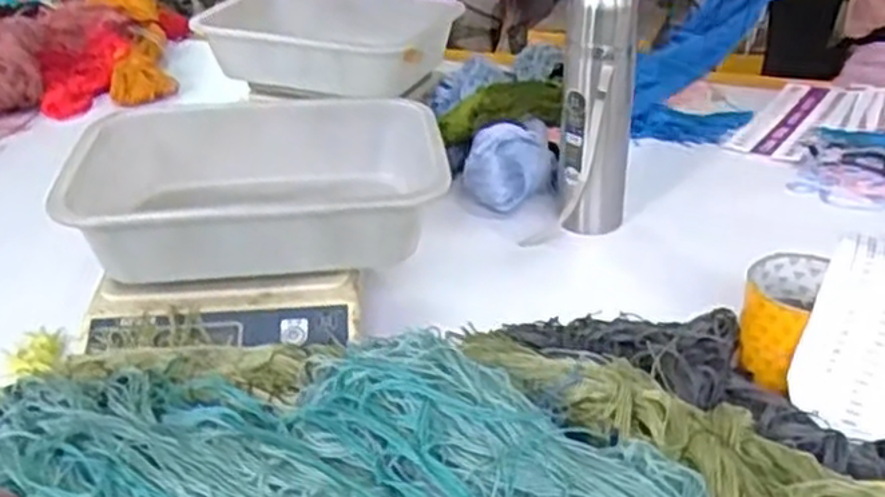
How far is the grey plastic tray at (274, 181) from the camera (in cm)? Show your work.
Endpoints: (47, 201), (451, 176)
True size ≈ 31.8 cm
Size in pixels = √((451 - 47)² + (201 - 176)²) = 405 px
Focal length ≈ 920 px
Depth = focal length × true size / size in pixels = 920 × 31.8 / 405 = 72.2 cm
